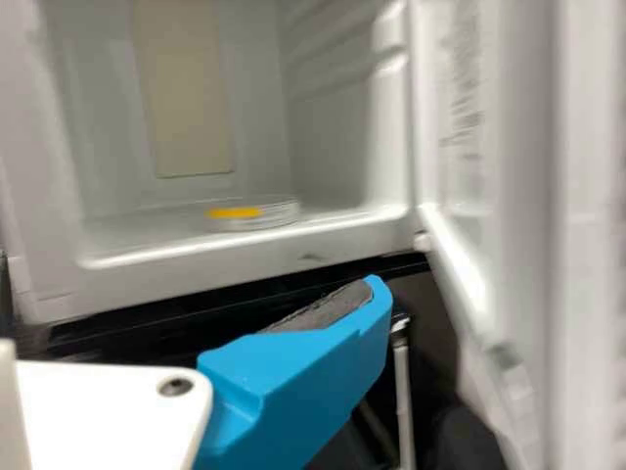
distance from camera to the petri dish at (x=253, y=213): 347 millimetres
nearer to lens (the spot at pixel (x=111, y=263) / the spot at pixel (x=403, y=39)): the spot at pixel (x=111, y=263)
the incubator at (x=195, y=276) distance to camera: 318 millimetres
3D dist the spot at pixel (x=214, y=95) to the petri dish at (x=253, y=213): 269 millimetres
